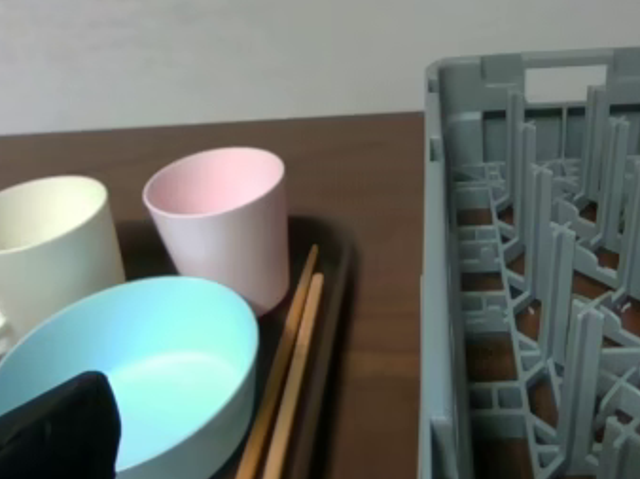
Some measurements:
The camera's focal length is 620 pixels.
- Relative to the light-blue bowl seen at (163, 332), is the gripper positioned on the left or the right in this image?
= right
- The white cup seen at (46, 275) stays where it is. Does the light-blue bowl seen at (163, 332) need to be moved left or right to reach it?
= left
- Please indicate whether the robot's gripper is to the left or right of the pink cup seen at (214, 194) in the image.
= right
- Does 12 centimeters of forward motion overshoot the light-blue bowl seen at (163, 332), in terms of where the gripper's fingertips end up?
= no
- On screen, must the white cup seen at (46, 275) move down or up to reach the pink cup seen at (214, 194)?
= up
